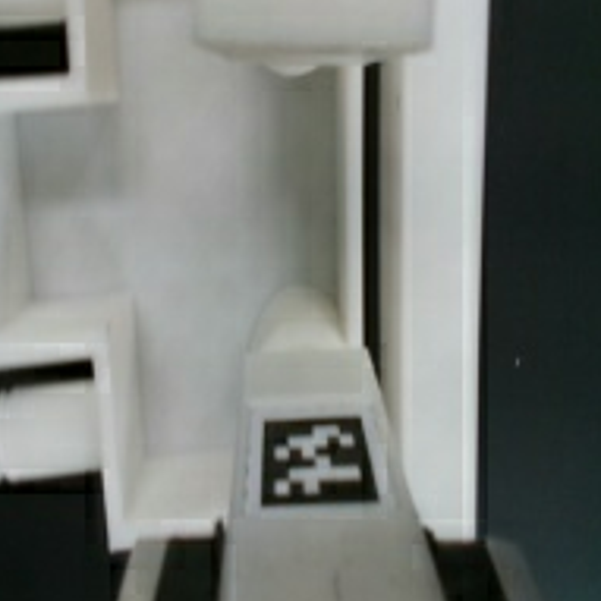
Query: Does the gap between the lens and the surface at (212,218) exceed 0.25 m?
Options: Yes | No
Result: No
Query: The surface at (143,36) to the surface at (77,476), how far?
Options: 0.05 m | 0.08 m
Result: 0.08 m
Query: camera to the surface at (143,36) distance pls
Options: 0.14 m | 0.28 m
Result: 0.14 m
Query: What depth would a depth sensor at the camera report for the surface at (77,476)?
Options: 0.16 m | 0.34 m
Result: 0.16 m
